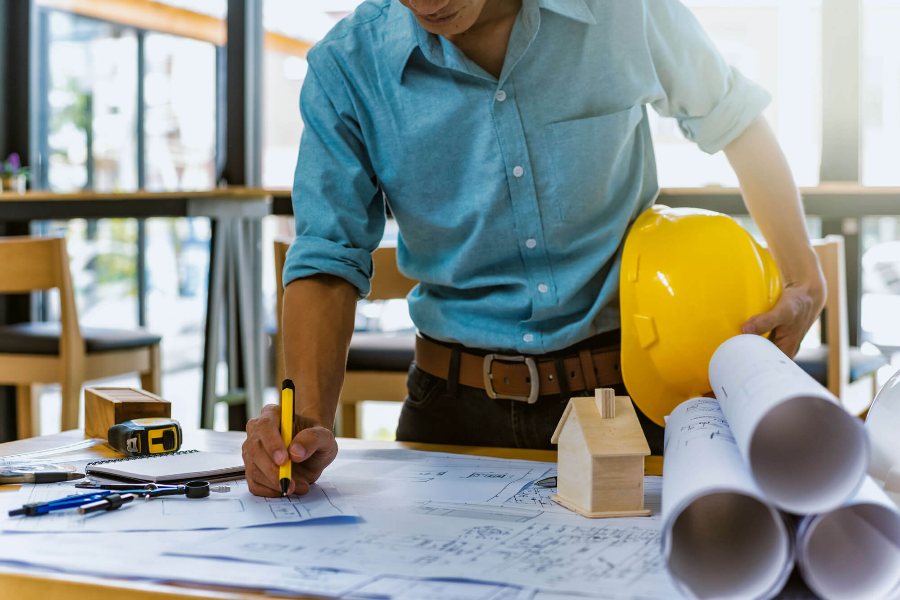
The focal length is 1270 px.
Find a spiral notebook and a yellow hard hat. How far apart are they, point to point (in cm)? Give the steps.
Spiral notebook: at (170, 468), depth ~ 147.5 cm
Yellow hard hat: at (685, 300), depth ~ 156.8 cm
Difference across the image ~ 64.5 cm
Depth difference = 156.8 - 147.5 = 9.3 cm
Total distance = sqrt(difference across the image**2 + depth difference**2) = sqrt(64.5**2 + 9.3**2) = 65.2 cm
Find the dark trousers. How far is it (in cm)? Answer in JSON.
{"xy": [488, 416], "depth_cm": 183.6}
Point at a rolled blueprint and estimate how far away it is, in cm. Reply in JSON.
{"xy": [788, 427], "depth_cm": 115.7}
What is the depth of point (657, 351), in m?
1.605
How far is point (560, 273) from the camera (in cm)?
177.8
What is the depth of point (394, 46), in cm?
173.7
